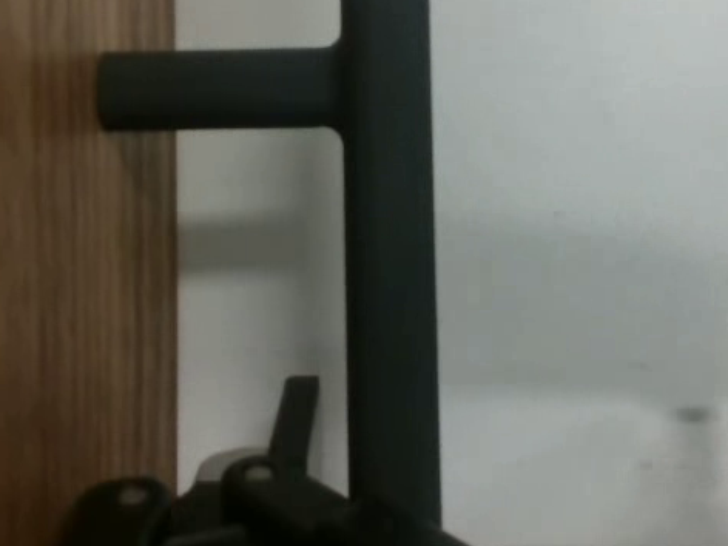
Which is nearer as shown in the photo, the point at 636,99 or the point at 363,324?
the point at 363,324

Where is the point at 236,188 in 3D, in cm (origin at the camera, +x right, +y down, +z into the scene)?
(-3.1, -2.1, 22.6)

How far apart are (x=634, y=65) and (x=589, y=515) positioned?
4.19 inches

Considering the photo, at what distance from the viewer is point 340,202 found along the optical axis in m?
0.226

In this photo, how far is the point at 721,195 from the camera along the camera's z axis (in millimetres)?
220

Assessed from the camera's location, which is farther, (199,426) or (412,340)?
(199,426)

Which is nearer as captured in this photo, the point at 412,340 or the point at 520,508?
the point at 412,340

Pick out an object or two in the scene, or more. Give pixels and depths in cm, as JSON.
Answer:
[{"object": "handle", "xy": [387, 253], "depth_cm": 14.5}]

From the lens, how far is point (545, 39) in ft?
0.732

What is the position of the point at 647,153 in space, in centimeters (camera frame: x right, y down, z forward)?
(6.7, -2.8, 22.1)

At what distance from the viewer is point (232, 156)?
8.92 inches

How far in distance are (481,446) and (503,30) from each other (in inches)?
3.93

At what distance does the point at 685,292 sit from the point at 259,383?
0.103 metres

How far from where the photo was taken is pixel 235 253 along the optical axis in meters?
0.226

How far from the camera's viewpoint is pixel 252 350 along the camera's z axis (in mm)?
225

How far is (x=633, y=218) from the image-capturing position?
0.221m

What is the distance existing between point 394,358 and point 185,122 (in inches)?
2.03

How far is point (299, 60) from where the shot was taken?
15.1 centimetres
